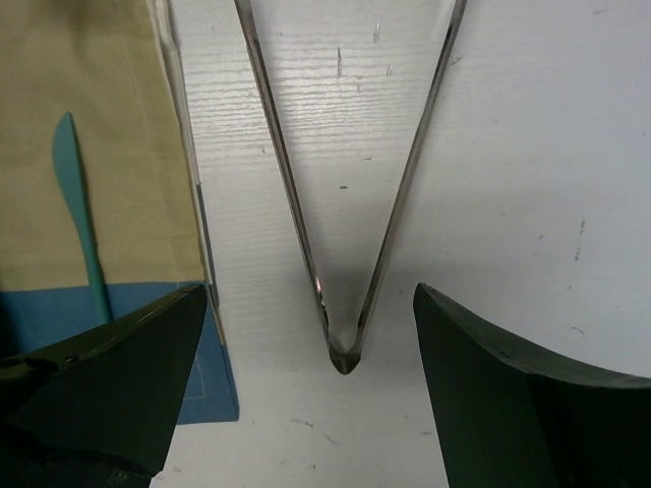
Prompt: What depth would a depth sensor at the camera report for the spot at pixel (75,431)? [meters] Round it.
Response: 0.07

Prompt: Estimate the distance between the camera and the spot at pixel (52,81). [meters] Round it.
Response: 0.22

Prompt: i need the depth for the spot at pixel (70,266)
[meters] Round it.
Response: 0.25

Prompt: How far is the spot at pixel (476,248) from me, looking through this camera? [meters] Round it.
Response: 0.24

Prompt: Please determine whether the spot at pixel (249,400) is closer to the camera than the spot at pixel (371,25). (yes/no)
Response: No.

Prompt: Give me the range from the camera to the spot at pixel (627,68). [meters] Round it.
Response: 0.21

